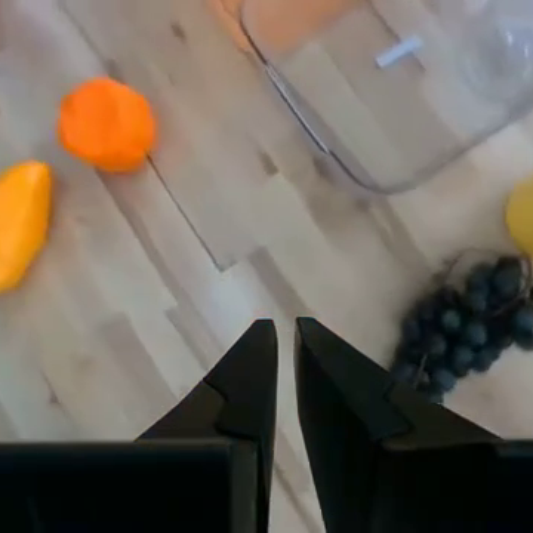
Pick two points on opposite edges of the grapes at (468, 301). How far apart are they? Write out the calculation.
Physical size ≈ 7.6 cm
Endpoints: (451, 268), (498, 357)
Size in pixels = √((498 - 451)² + (357 - 268)²) = 101 px
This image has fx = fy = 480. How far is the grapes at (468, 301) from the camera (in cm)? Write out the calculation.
Distance = focal length · physical size / size in pixels = 480 · 7.6 / 101 = 36.1 cm
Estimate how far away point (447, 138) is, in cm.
39.0
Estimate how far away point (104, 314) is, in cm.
41.0
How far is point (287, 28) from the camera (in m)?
0.409
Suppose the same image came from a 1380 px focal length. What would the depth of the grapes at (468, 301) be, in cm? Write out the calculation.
Distance = focal length · physical size / size in pixels = 1380 · 7.6 / 101 = 103.8 cm
